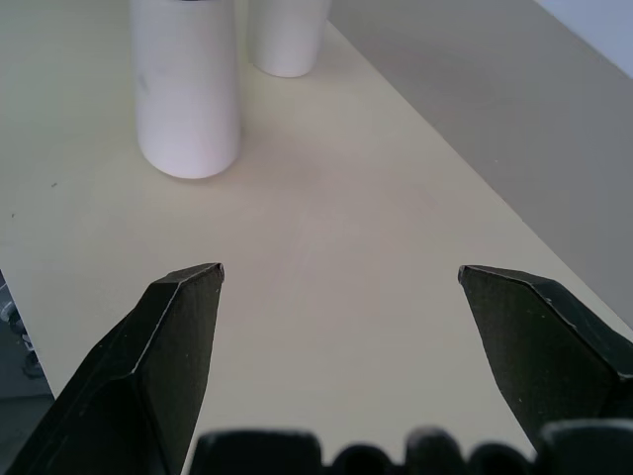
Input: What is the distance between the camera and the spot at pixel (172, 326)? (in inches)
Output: 2.7 inches.
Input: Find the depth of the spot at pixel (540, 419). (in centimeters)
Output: 7.2 centimeters.
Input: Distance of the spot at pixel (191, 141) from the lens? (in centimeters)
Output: 28.9 centimeters.
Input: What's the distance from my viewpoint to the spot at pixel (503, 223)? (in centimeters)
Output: 39.4 centimeters.
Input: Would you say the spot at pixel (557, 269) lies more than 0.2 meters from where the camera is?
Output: Yes.
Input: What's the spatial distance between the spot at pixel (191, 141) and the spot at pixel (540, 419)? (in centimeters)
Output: 27.4 centimeters.
